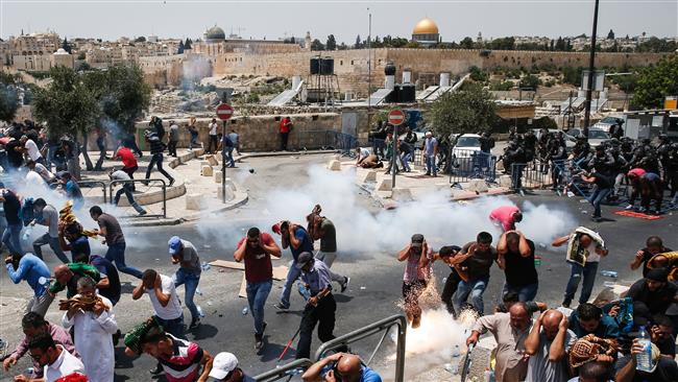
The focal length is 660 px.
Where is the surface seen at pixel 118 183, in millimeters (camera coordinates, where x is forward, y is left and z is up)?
(13086, 4391, 156)

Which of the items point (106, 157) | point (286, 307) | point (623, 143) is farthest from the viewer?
point (106, 157)

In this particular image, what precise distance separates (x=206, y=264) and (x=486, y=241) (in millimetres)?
4895

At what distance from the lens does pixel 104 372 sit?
5.50 meters

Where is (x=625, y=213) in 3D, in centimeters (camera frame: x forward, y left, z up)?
(1446, -630, -49)

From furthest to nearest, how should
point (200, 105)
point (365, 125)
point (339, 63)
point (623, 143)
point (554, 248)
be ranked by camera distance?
point (339, 63)
point (200, 105)
point (365, 125)
point (623, 143)
point (554, 248)

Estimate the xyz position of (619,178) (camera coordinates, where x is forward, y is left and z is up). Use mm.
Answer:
(16016, -6823, 292)

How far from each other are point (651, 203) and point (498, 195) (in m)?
3.50

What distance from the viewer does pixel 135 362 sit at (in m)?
6.91

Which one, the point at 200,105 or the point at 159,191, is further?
the point at 200,105

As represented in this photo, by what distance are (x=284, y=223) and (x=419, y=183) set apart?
10.3 m

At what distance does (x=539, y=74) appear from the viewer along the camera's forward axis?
7838 cm

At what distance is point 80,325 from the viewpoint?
5570 millimetres

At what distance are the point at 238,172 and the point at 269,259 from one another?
12841mm

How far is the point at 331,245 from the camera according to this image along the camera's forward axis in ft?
29.4

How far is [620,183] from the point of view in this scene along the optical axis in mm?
16234

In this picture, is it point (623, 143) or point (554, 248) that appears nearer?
point (554, 248)

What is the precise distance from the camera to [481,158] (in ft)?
59.6

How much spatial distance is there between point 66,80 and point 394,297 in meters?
11.0

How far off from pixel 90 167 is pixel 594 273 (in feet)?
45.1

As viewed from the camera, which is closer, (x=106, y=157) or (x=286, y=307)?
(x=286, y=307)

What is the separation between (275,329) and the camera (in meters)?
7.97

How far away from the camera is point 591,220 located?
1380cm
